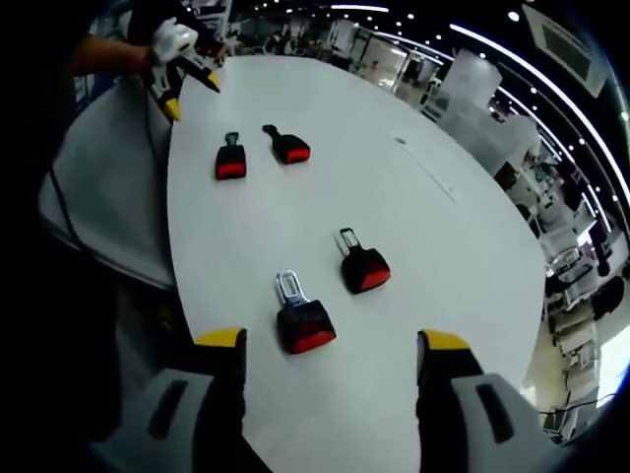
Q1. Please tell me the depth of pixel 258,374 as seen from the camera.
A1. Approximately 167 millimeters

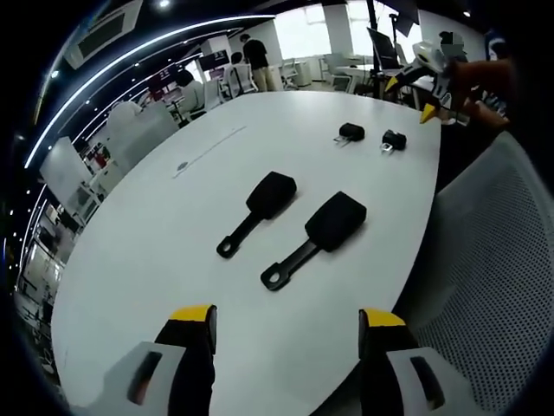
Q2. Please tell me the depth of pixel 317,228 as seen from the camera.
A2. Approximately 223 millimeters

